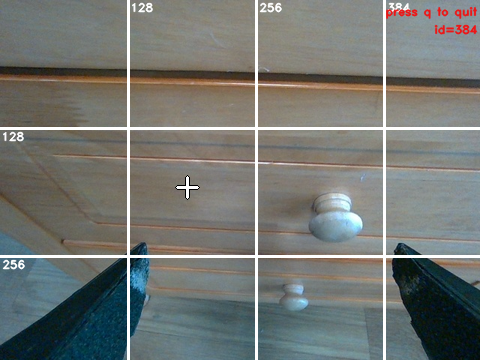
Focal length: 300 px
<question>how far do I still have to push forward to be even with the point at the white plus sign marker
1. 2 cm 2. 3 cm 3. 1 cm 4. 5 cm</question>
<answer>4</answer>
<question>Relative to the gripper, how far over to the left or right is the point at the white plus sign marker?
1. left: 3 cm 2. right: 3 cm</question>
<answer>1</answer>
